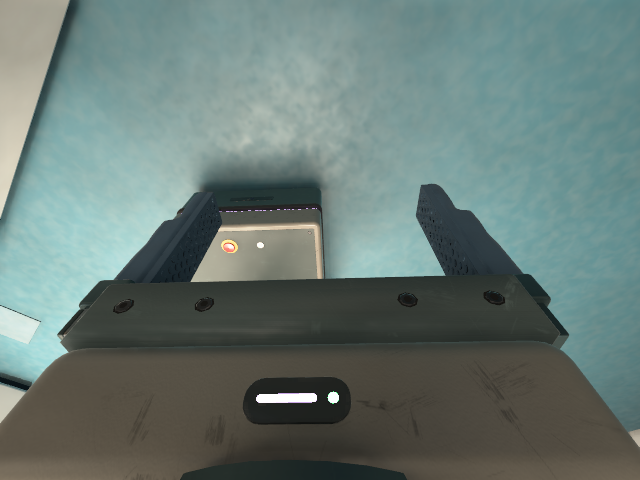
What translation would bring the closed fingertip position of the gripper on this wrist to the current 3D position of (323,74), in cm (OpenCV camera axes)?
(1.1, -44.5, 65.5)

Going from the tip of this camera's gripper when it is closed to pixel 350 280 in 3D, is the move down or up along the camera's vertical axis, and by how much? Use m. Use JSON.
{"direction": "down", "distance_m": 0.031}

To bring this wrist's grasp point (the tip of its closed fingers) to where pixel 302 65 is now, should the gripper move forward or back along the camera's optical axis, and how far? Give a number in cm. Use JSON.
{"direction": "forward", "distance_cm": 64.3}

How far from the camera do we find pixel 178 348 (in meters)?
0.063

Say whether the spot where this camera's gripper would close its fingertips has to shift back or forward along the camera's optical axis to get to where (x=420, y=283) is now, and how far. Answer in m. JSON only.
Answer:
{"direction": "back", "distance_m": 0.087}

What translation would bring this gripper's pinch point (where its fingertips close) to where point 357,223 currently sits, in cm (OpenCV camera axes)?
(14.3, -4.2, 93.7)

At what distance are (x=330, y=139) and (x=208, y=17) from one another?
1.453 ft

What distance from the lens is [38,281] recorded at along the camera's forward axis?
1.292 m

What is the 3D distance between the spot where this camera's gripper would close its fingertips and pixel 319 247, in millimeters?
685

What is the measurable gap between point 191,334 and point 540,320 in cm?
7.8

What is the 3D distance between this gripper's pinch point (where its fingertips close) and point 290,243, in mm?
680

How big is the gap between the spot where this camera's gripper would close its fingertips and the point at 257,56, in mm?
812

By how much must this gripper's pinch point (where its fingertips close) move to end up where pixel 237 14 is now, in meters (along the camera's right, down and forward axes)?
(-0.209, -0.555, 0.580)

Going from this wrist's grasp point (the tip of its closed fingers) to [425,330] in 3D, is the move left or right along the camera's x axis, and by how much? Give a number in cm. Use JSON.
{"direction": "right", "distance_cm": 2.5}

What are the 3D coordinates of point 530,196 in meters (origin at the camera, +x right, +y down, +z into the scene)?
(0.743, -0.154, 1.028)

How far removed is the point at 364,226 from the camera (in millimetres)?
1107

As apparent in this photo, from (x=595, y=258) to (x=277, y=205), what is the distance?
1299 millimetres

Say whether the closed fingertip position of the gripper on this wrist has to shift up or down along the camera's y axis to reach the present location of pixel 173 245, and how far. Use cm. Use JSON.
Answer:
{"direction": "down", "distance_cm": 2.2}

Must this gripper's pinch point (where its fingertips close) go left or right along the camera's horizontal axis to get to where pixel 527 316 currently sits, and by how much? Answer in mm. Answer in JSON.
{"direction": "right", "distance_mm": 48}

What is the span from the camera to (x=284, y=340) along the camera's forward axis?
0.064 metres
